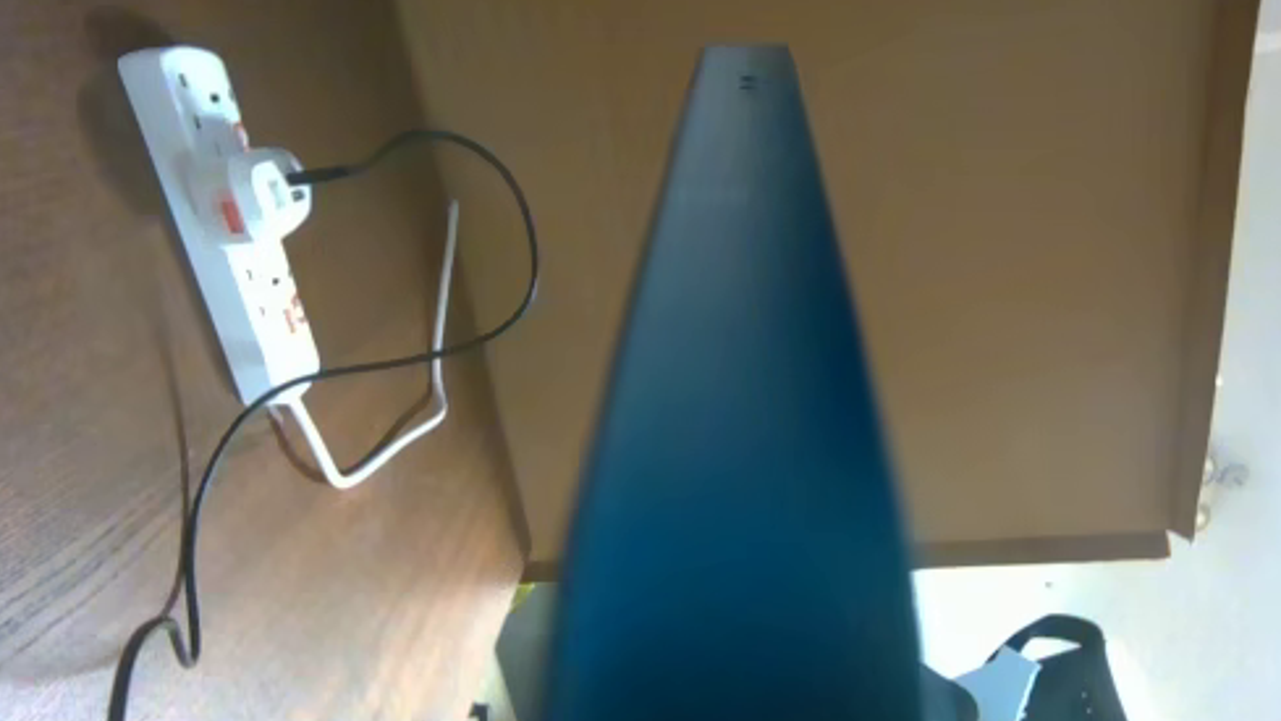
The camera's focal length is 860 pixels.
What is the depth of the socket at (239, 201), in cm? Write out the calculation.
Physical size ~ 19.9 cm
Endpoints: (182, 48), (304, 374)
Size in the image = sqrt((304 - 182)**2 + (374 - 48)**2) = 348 px
Distance = focal length * physical size / size in the image = 860 * 19.9 / 348 = 49.2 cm
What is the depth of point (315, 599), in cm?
57.9
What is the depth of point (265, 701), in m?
0.514
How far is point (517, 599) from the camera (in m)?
0.986
